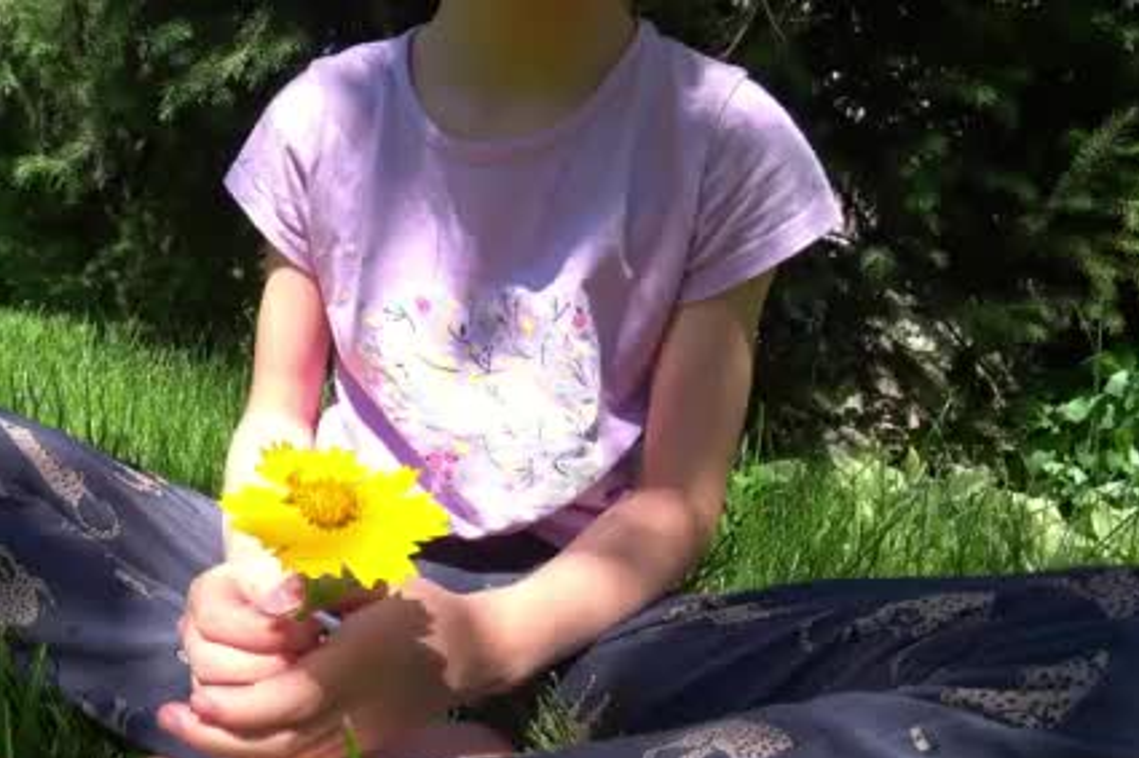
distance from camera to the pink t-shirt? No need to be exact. ~1.2 metres
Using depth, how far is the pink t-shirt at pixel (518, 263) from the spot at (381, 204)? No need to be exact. ~0.1 metres
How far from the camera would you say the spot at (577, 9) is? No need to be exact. ~1.2 metres
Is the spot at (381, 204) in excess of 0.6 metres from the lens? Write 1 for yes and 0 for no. 1
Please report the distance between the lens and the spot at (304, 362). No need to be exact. ~1.2 metres
